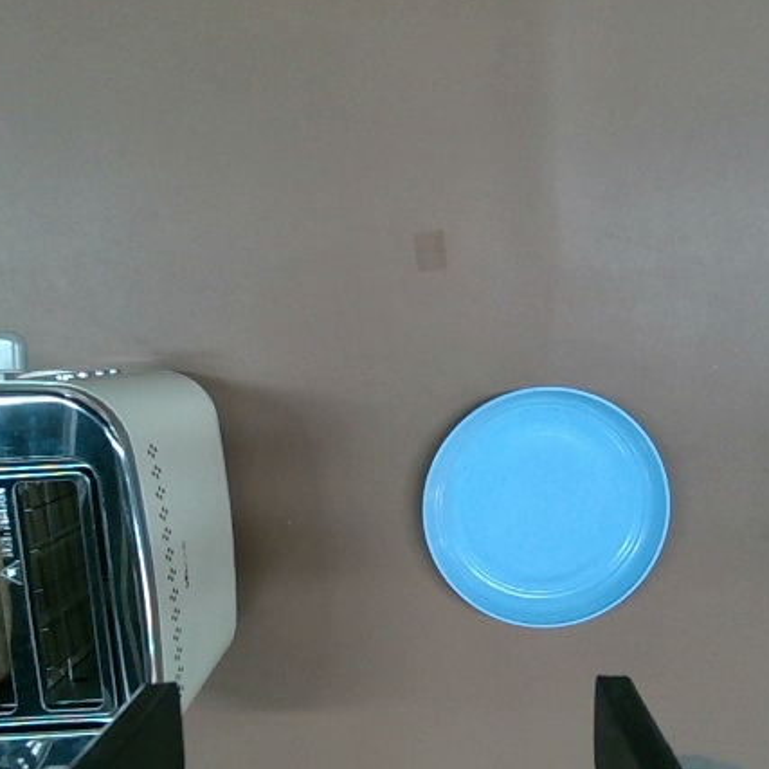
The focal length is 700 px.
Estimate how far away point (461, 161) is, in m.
0.542
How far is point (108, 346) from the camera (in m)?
0.561
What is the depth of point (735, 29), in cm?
52.9
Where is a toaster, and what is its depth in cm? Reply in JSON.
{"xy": [94, 467], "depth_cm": 39.1}
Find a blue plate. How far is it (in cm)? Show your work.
Pixel: (546, 490)
Edges: (424, 506), (669, 506)
Span in pixels = 669 − 424 = 245 px
Physical span ≈ 19.7 cm
Depth = focal length × physical span ÷ span in pixels = 700 × 19.7 ÷ 245 = 56.3 cm
